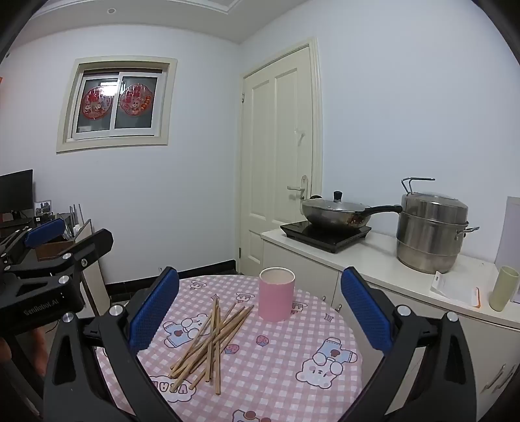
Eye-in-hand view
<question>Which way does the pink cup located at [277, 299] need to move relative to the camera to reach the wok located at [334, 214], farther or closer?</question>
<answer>farther</answer>
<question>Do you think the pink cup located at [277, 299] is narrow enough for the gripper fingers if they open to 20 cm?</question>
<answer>yes</answer>
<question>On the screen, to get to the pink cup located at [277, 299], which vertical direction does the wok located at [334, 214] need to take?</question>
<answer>down</answer>
